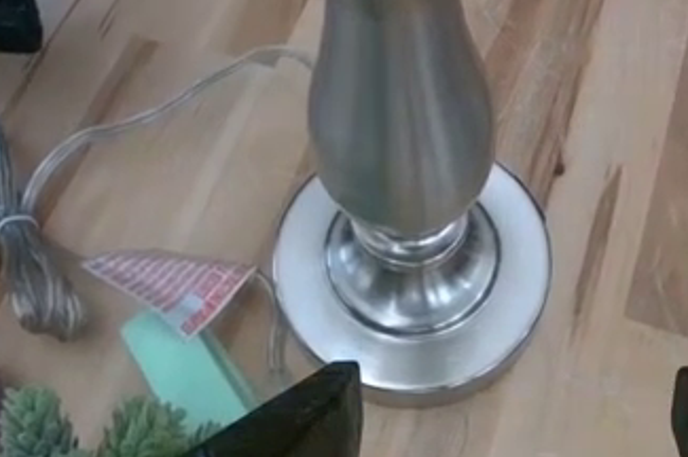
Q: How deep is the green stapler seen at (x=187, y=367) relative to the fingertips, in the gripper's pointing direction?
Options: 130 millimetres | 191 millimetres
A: 191 millimetres
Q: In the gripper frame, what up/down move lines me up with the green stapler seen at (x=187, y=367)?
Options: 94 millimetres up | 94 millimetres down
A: 94 millimetres down
